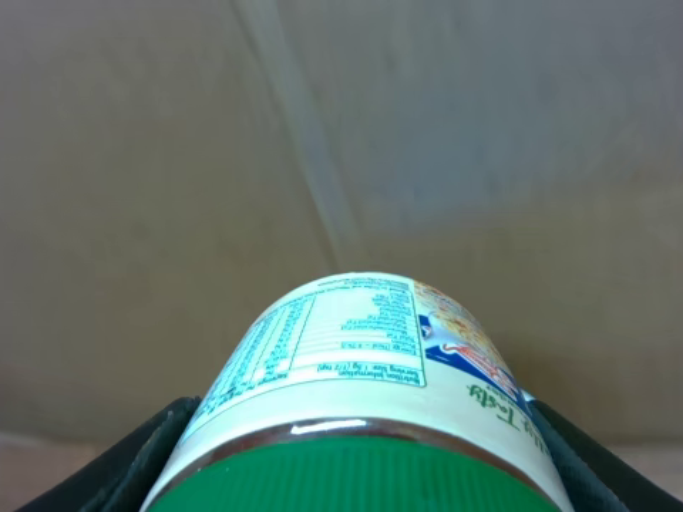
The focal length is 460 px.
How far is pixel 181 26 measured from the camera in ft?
0.596

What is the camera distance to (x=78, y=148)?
231 mm

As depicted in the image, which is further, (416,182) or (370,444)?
(416,182)

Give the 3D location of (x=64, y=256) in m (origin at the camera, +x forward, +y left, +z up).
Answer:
(0.276, 0.161, 0.000)

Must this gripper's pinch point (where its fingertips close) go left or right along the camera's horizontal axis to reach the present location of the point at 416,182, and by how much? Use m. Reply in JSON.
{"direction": "right", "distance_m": 0.025}

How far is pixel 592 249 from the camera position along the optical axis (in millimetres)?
167

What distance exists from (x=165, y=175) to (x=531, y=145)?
161 millimetres

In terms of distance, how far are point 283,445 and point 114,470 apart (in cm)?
2.4

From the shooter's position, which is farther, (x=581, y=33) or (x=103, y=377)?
(x=103, y=377)

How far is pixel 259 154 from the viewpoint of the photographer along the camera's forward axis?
7.76 inches

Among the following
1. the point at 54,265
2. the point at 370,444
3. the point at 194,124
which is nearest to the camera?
the point at 370,444

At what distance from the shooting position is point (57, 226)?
266 mm

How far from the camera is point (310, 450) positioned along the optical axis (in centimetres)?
6.1

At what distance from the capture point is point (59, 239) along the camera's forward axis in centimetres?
27.1

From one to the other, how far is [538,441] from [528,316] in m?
0.124

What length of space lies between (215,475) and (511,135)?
14.2 cm

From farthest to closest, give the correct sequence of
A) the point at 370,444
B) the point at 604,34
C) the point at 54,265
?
the point at 54,265
the point at 604,34
the point at 370,444

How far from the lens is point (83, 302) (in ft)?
0.958

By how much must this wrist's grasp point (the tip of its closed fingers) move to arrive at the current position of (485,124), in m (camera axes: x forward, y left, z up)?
(0.065, -0.046, 0.081)

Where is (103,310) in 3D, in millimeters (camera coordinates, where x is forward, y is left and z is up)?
(289, 145, -33)

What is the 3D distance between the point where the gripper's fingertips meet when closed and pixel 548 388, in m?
0.143

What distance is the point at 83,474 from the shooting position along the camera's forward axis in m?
0.065

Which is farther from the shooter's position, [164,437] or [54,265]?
[54,265]

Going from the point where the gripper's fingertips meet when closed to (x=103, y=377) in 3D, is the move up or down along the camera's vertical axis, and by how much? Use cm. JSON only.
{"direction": "down", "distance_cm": 5.0}

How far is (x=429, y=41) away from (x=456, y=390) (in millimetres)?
124

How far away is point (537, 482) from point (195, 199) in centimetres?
19.4

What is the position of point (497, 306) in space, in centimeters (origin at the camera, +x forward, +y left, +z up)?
(19.1, -6.6, -2.1)
